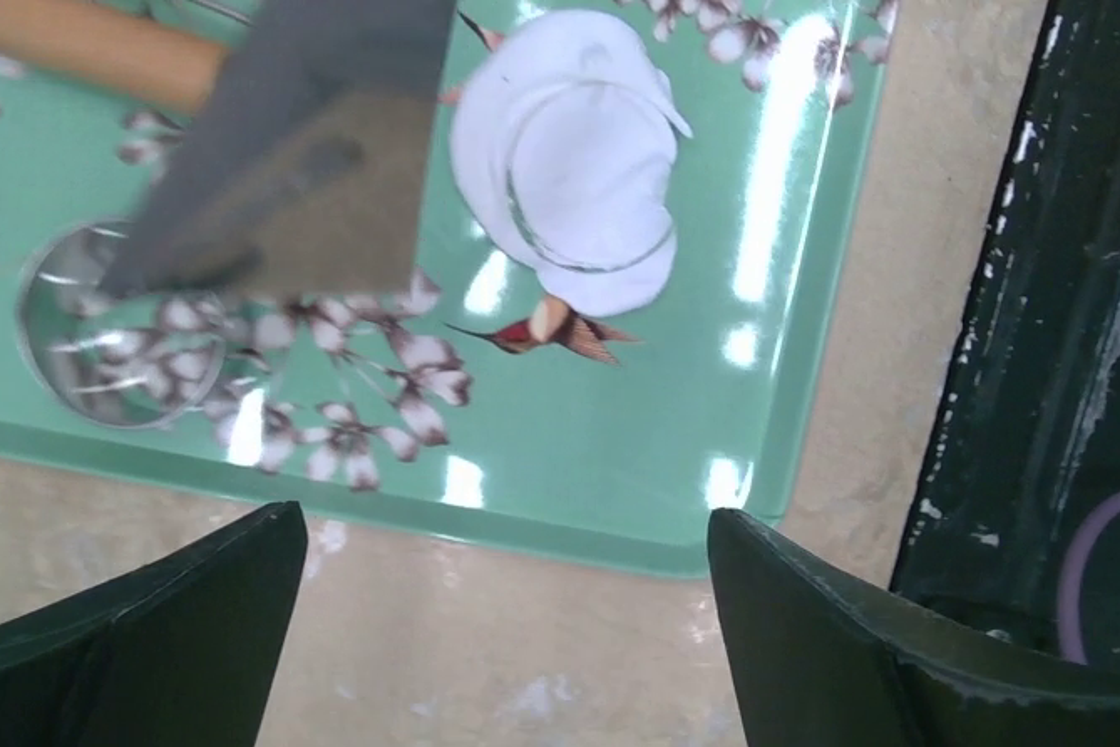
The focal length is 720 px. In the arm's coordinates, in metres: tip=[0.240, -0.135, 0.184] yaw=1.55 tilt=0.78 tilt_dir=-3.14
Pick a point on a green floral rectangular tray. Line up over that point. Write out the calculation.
Green floral rectangular tray: at (503, 409)
Going straight down, the gripper lands at: (526, 437)
Error right in the picture: about -0.010 m
Error up in the picture: about 0.013 m
Picture right, in the arm's axes = (cos(yaw), sin(yaw)) = (cos(1.55), sin(1.55)) = (0.021, 1.000)
Picture up, in the arm's axes = (-sin(yaw), cos(yaw)) = (-1.000, 0.021)
Move = error right * picture right + error up * picture up = -0.010 * (0.021, 1.000) + 0.013 * (-1.000, 0.021) = (-0.013, -0.010) m
Target = tip + move = (0.240, -0.135) + (-0.013, -0.010) = (0.227, -0.145) m
Length of the move = sqrt((-0.013)^2 + (-0.010)^2) = 0.016 m
Lined up before the move (within 0.02 m)? 0.016 < 0.02, so yes
